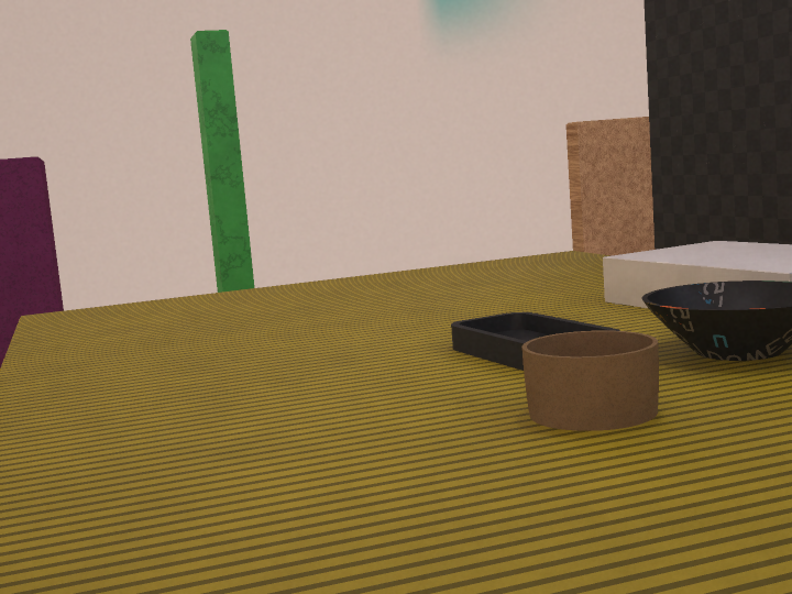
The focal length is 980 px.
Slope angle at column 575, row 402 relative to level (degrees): 87°
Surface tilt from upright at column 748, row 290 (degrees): 36°
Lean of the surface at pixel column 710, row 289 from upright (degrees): 35°
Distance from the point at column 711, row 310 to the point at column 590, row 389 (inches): 6 inches
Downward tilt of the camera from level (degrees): 8°
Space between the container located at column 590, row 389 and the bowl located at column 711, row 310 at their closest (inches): 3 inches
